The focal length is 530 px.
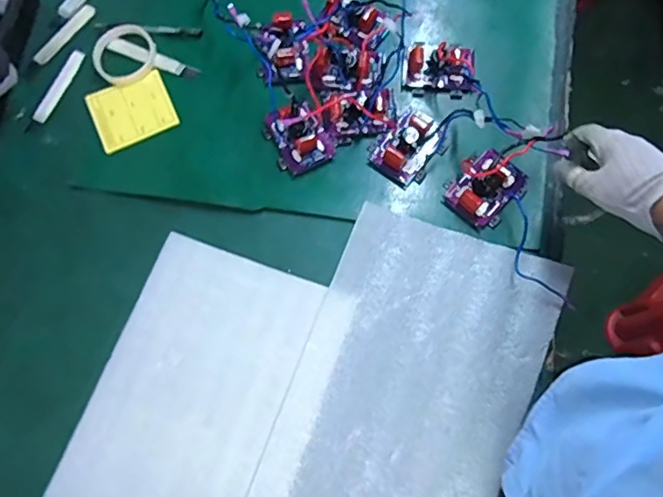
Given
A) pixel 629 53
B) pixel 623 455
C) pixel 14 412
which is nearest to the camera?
pixel 623 455

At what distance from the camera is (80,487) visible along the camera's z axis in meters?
0.600

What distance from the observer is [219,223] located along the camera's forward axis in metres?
0.690

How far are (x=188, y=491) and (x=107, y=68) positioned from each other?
1.906 feet

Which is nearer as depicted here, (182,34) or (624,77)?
(182,34)

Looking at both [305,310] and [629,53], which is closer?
[305,310]

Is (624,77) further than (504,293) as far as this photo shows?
Yes

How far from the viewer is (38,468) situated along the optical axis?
61.2 centimetres

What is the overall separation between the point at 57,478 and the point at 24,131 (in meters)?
0.462

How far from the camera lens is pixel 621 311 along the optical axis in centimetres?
136.5

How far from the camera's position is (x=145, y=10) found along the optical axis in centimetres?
79.3

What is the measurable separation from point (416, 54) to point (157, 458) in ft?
1.982

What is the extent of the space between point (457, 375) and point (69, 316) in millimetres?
487

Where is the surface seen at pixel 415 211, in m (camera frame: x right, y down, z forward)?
(0.107, -0.048, 0.681)

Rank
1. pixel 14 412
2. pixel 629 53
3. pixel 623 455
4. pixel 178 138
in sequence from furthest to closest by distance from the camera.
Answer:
pixel 629 53, pixel 178 138, pixel 14 412, pixel 623 455

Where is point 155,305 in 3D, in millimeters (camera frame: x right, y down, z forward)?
(-219, 71, 656)

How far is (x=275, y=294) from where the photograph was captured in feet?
2.157

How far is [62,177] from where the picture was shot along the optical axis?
72.1 cm

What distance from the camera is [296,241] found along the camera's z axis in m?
0.682

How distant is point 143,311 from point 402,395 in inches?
13.07

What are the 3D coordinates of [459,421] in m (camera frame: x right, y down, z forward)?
(0.147, 0.198, 0.607)

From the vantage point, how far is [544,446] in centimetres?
48.7

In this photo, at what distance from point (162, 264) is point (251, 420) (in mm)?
224
